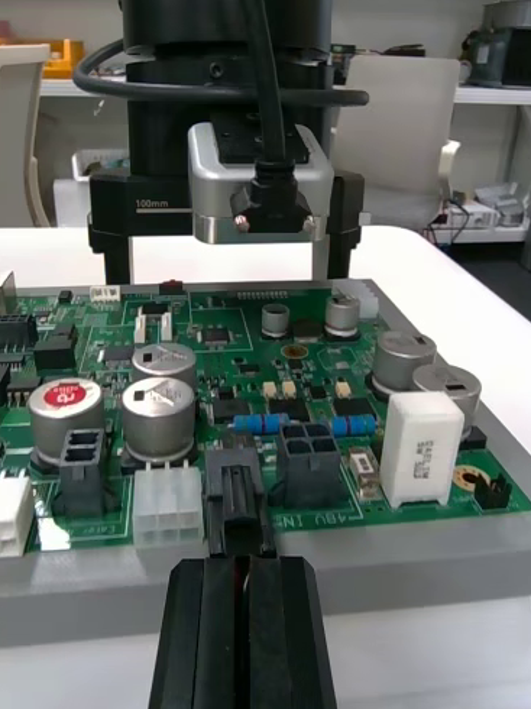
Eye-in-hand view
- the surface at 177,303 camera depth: 23.5 cm
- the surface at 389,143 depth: 219.9 cm
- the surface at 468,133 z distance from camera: 291.5 cm
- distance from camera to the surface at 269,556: 11.1 cm
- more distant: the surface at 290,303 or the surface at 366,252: the surface at 366,252
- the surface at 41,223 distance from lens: 151.5 cm
